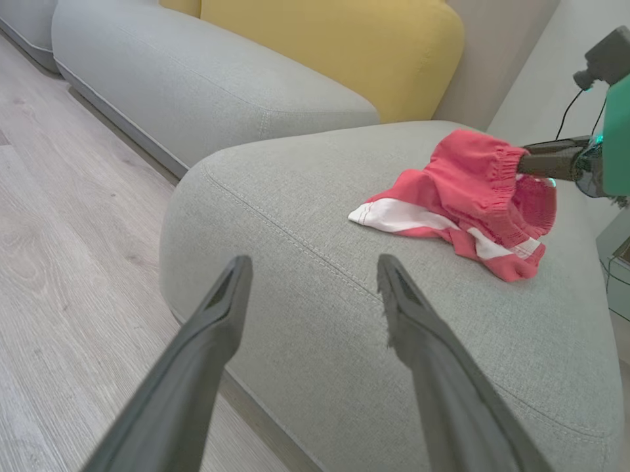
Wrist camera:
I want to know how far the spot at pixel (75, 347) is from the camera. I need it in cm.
Approximately 50.6 centimeters
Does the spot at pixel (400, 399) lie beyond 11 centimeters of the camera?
Yep
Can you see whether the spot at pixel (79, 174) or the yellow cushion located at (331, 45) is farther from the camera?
The yellow cushion located at (331, 45)
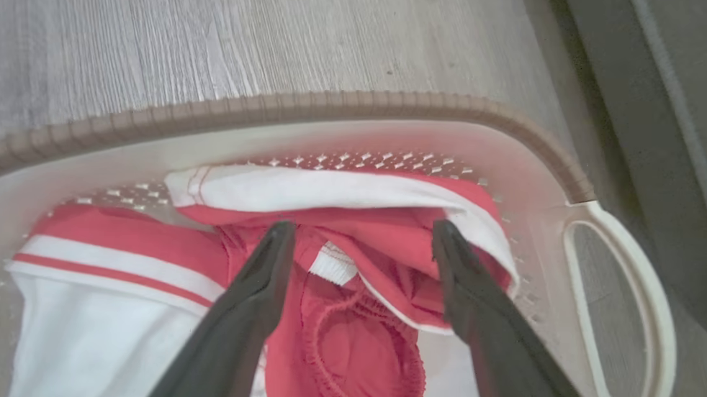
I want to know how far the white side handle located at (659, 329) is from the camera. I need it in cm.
Approximately 14.2 centimeters
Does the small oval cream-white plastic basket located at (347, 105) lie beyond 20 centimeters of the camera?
Nope
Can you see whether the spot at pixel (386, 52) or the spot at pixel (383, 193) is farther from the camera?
The spot at pixel (386, 52)
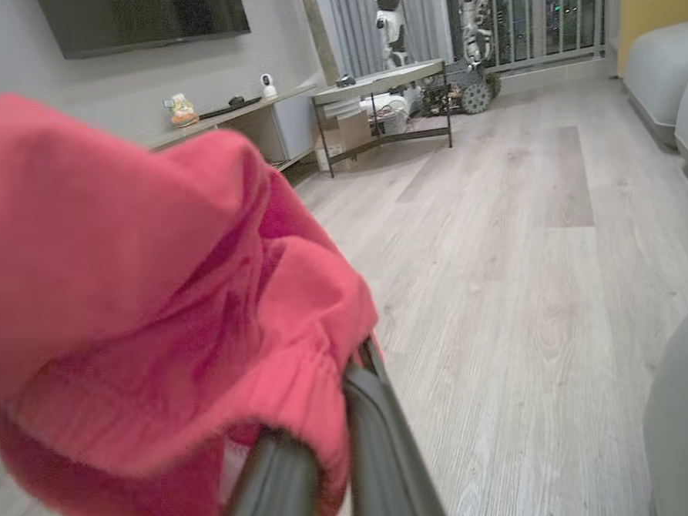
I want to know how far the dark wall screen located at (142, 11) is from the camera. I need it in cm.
Approximately 174.4 centimeters
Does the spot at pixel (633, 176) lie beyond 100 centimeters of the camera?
Yep
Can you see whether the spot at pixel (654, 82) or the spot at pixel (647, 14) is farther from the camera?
The spot at pixel (647, 14)
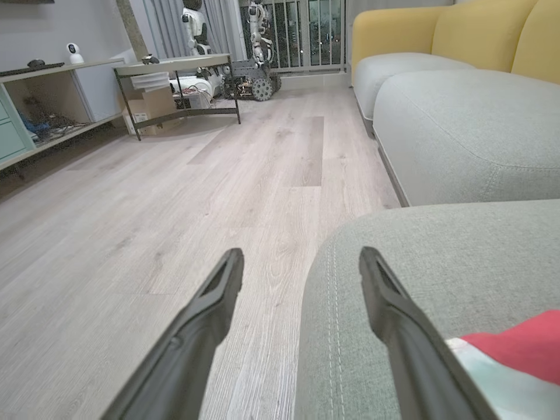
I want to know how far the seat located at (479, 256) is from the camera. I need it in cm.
Approximately 25.8 centimeters
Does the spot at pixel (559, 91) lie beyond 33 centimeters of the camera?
Yep
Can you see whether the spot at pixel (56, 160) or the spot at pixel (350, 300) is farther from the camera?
The spot at pixel (56, 160)
